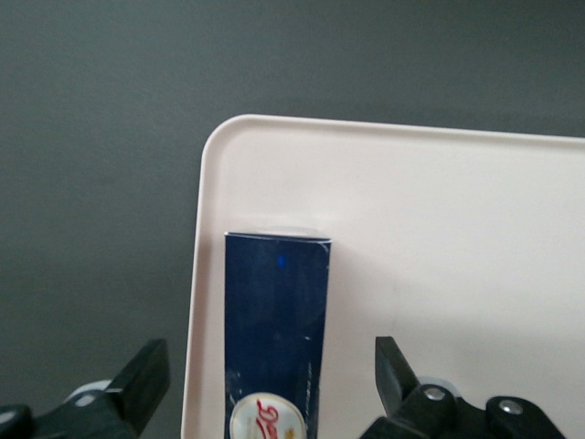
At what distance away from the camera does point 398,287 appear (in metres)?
0.258

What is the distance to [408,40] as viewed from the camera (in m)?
0.248

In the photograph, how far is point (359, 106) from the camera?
0.820 ft

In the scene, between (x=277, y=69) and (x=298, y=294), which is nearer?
(x=298, y=294)

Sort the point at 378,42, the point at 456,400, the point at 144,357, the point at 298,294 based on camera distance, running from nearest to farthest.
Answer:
1. the point at 456,400
2. the point at 144,357
3. the point at 298,294
4. the point at 378,42

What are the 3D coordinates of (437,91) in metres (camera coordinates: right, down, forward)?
(0.100, -0.093, 0.248)

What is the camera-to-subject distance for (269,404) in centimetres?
20.5

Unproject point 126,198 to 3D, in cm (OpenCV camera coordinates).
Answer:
(-12.3, -1.9, 25.8)

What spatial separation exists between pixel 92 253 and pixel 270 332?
0.153m

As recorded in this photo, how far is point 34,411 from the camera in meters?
0.270

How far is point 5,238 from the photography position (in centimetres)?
26.7

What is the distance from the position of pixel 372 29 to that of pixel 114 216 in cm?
22.9

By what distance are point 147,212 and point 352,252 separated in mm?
152

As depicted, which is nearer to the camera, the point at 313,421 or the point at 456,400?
the point at 456,400

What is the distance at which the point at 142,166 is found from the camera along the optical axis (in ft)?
0.842

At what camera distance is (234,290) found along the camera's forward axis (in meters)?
0.202

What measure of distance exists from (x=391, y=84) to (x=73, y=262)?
26.5 centimetres
